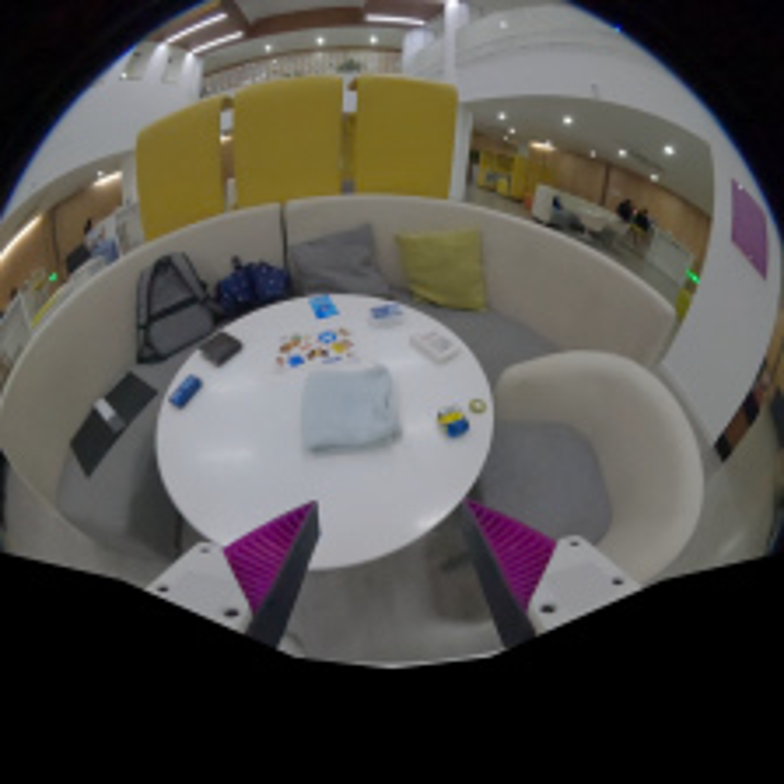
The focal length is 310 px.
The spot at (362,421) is 2 cm above the table.
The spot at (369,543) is 0 cm above the table.
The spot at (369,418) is 2 cm above the table.
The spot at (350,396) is 2 cm above the table.
